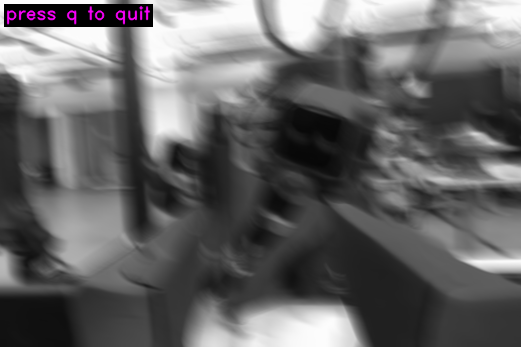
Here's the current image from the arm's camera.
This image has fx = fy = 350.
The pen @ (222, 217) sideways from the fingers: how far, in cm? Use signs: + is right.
-1.4
